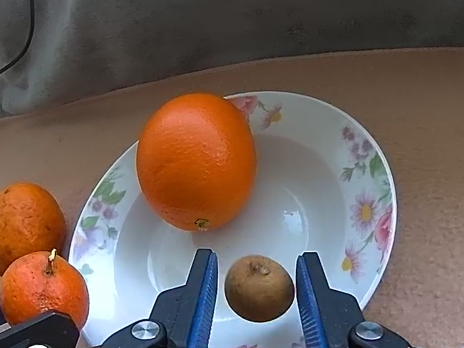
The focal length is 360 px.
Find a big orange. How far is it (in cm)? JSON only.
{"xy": [196, 162], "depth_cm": 16.7}
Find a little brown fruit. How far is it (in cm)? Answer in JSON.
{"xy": [258, 288], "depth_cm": 10.9}
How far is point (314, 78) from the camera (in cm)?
25.1
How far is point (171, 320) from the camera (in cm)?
8.2
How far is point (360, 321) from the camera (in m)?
0.084
